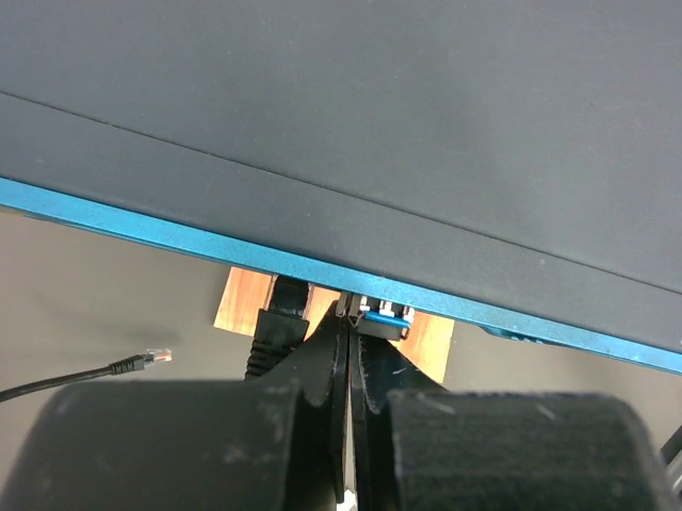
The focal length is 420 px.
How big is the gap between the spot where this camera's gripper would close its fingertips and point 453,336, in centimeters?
30.3

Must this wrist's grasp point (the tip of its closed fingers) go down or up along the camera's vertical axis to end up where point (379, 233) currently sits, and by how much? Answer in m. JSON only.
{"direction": "up", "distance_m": 0.024}

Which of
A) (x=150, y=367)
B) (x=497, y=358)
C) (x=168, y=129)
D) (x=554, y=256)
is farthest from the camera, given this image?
(x=497, y=358)

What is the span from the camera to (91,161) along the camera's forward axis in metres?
0.080

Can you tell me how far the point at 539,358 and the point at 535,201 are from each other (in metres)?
0.403

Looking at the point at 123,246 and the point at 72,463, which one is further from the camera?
the point at 123,246

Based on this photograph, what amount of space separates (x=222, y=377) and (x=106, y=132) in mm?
310

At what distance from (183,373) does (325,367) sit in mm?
303

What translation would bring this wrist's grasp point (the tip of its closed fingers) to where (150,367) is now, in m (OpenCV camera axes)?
(-0.163, 0.074, 0.194)

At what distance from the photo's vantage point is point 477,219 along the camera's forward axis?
0.099 m

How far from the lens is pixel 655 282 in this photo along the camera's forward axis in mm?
111

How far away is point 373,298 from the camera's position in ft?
0.317

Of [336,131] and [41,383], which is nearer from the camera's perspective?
[336,131]

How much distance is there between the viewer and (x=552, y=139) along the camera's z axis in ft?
0.351

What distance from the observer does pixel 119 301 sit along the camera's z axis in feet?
1.122

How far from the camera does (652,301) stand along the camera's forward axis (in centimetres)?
11.0

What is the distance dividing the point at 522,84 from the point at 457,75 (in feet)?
0.061

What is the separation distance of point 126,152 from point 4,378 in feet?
1.102

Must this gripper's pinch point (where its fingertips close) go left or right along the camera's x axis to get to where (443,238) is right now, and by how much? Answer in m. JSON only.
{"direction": "right", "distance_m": 0.022}

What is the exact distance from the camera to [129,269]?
0.348m

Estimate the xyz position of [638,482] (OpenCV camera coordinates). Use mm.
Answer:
(21, 16, 29)

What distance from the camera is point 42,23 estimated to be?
8.0 cm

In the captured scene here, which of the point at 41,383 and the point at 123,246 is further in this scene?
the point at 123,246

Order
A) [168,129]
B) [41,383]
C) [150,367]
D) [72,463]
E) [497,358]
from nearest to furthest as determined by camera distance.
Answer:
[72,463], [168,129], [41,383], [150,367], [497,358]

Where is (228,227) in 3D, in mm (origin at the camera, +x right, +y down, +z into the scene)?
(-24, -6, 85)

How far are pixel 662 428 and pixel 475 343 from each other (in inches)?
10.65

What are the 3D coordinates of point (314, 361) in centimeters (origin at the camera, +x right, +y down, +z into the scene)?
(-0.7, 2.3, 8.9)
